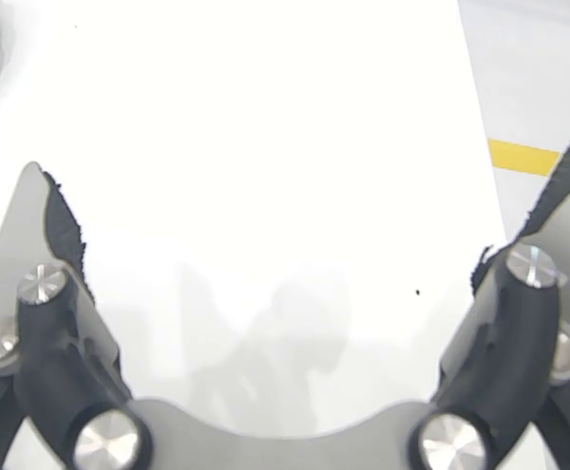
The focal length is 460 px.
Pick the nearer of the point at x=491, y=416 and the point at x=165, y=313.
The point at x=491, y=416.

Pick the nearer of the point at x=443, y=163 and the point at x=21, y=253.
The point at x=21, y=253.

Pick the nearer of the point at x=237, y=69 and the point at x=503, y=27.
The point at x=237, y=69.

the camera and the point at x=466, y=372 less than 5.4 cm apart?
No.

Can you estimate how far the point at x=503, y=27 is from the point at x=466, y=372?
About 173.5 cm.

